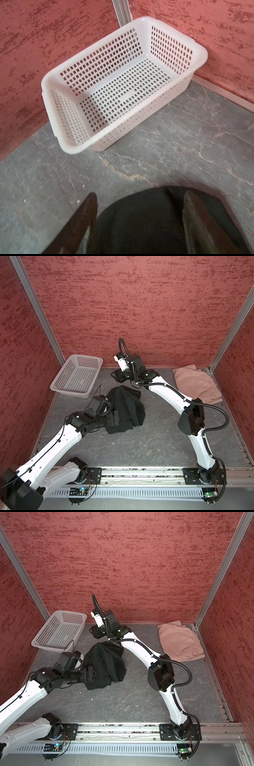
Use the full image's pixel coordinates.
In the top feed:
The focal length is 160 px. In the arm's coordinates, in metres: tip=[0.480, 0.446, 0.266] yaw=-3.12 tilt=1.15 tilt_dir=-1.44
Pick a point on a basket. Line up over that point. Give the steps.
Basket: pixel (72, 150)
Where the gripper would land: (166, 230)
Gap right in the image ~ -0.145 m
Gap up in the image ~ 0.105 m
Image right, in the arm's axes = (cos(yaw), sin(yaw)) = (cos(-3.12), sin(-3.12)) = (-1.000, -0.022)
Image up, in the arm's axes = (-sin(yaw), cos(yaw)) = (0.022, -1.000)
Move = gap right * image right + gap up * image up = -0.145 * (-1.000, -0.022) + 0.105 * (0.022, -1.000) = (0.147, -0.102) m
Target = tip + move = (0.480, 0.446) + (0.147, -0.102) = (0.627, 0.344) m
Distance to move = sqrt(0.147**2 + (-0.102)**2) = 0.179 m
Lined up before the move (within 0.02 m)? 0.179 >= 0.02, so no
